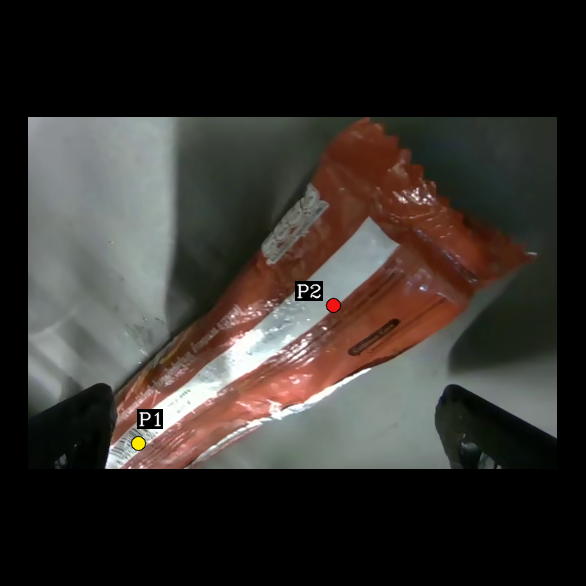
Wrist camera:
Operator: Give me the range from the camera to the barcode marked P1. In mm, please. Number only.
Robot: 124
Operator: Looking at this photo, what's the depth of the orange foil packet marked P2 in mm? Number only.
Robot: 77
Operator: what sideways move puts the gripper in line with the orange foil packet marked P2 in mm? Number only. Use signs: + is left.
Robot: -15
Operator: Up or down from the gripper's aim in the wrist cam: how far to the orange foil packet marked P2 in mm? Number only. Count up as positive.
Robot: +34
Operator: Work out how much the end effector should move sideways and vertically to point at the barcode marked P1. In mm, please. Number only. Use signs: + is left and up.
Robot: +50, -36
